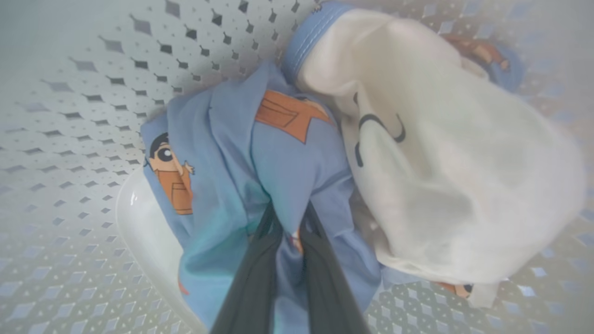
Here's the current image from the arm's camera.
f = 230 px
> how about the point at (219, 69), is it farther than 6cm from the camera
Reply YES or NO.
YES
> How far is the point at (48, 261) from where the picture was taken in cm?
about 10.8cm
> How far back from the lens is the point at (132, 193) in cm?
about 14.6cm
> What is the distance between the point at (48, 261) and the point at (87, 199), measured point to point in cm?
about 3.5cm
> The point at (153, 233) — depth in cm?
about 17.3cm
